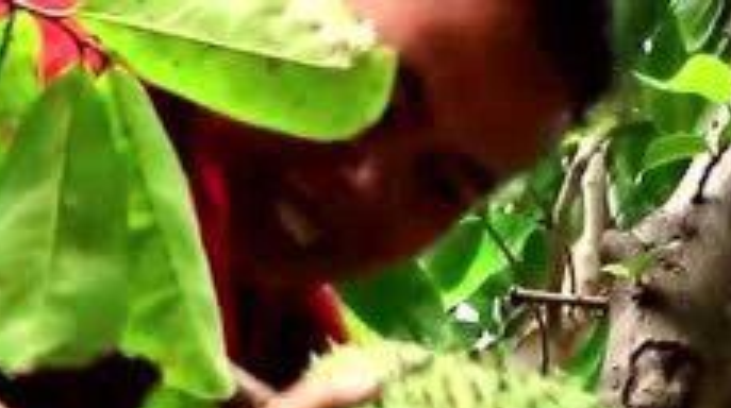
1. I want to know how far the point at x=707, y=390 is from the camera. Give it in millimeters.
2283 mm
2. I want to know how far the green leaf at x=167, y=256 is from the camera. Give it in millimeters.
1624 mm
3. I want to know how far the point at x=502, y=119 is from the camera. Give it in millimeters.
1981 mm
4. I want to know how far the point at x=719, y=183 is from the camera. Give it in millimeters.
2366 mm
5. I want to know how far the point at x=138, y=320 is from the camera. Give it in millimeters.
1627 mm
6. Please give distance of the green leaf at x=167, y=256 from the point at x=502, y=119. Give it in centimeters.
39 cm
